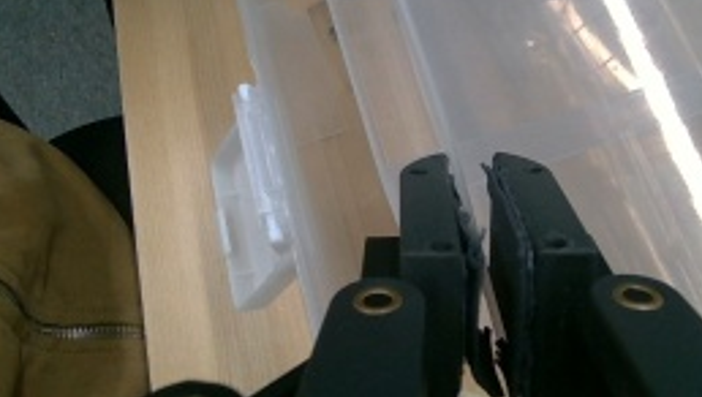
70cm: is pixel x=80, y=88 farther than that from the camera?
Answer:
yes
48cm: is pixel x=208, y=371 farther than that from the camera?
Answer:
no
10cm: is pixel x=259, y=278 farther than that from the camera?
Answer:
yes
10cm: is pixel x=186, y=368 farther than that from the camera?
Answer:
yes
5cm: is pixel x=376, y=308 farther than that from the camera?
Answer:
yes
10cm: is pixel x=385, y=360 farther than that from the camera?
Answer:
no
